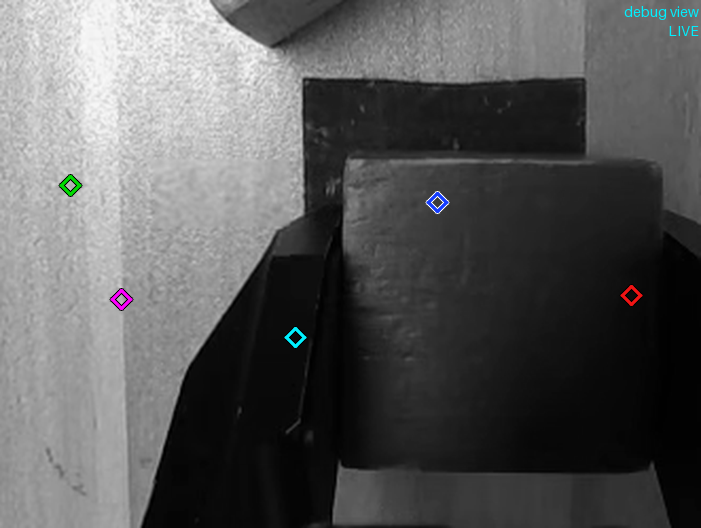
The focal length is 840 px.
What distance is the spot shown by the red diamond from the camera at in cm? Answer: 10.9 cm
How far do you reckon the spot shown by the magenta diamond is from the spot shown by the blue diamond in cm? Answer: 6.4 cm
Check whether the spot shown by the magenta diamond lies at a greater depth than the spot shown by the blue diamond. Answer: yep
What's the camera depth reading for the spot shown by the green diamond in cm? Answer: 14.3 cm
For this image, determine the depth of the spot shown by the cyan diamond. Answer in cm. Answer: 9.3 cm
